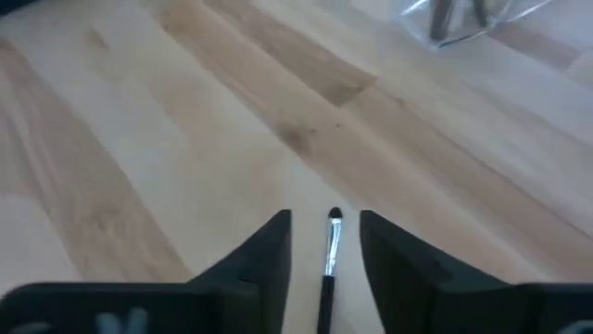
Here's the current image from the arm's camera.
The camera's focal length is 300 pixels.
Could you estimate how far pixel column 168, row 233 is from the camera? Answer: 0.167 m.
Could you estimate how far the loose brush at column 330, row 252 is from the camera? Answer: 0.157 m.
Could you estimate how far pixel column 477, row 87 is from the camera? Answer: 0.203 m.
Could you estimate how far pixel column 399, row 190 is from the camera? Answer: 0.171 m.
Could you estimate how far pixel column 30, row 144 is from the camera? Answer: 0.202 m.
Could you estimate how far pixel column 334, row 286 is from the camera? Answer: 0.149 m.
